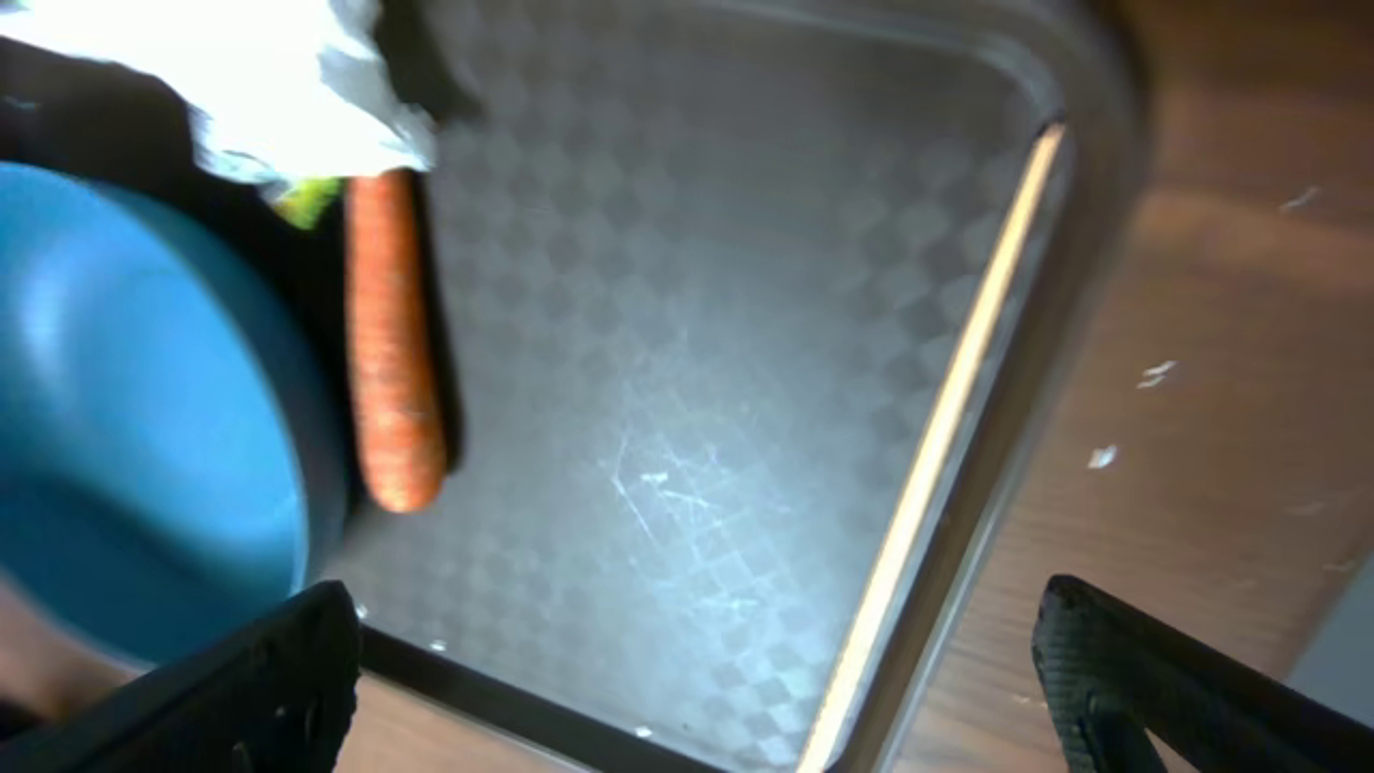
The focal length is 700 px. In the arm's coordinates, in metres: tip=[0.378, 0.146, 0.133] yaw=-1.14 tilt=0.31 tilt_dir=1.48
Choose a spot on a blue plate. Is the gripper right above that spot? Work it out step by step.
Blue plate: at (174, 494)
Going straight down, the gripper lands at: (799, 381)
Offset right in the image ≈ -0.281 m
Offset up in the image ≈ -0.078 m
Image right, in the arm's axes = (cos(yaw), sin(yaw)) = (cos(-1.14), sin(-1.14)) = (0.418, -0.909)
Image up, in the arm's axes = (-sin(yaw), cos(yaw)) = (0.909, 0.418)
Move = offset right × image right + offset up × image up = -0.281 × (0.418, -0.909) + (-0.078) × (0.909, 0.418) = (-0.188, 0.223) m
Goal = tip + move = (0.378, 0.146) + (-0.188, 0.223) = (0.190, 0.369) m
Distance to move = √((-0.188)² + 0.223²) = 0.292 m
Lined up (within 0.02 m)? 0.292 ≥ 0.02, so no
